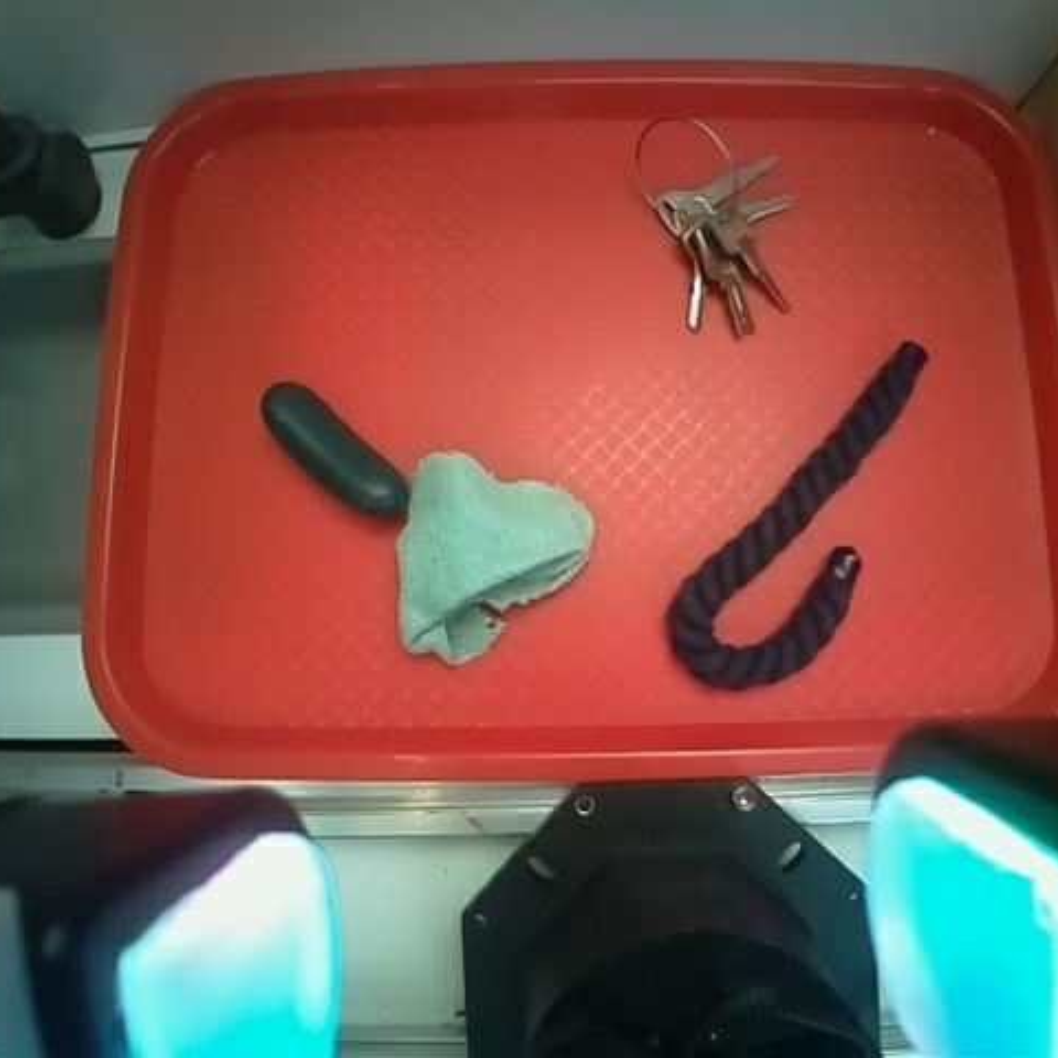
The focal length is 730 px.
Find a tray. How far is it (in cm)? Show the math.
Position in the image: (380, 221)
Opposite edges: (599, 67), (599, 779)
Span in pixels = 779 − 67 = 712 px
True span ≈ 28.9 cm
Distance from the camera = focal length × true span / span in pixels = 730 × 28.9 / 712 = 29.6 cm
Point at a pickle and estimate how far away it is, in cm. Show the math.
Position in the image: (329, 441)
Opposite edges: (267, 391), (400, 516)
Span in pixels = √((400 − 267)² + (516 − 391)²) = 183 px
True span ≈ 7.1 cm
Distance from the camera = focal length × true span / span in pixels = 730 × 7.1 / 183 = 28.3 cm
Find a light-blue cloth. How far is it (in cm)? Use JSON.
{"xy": [490, 549], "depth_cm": 25.9}
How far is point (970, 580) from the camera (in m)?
0.29
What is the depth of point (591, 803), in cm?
26.0
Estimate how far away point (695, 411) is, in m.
0.30
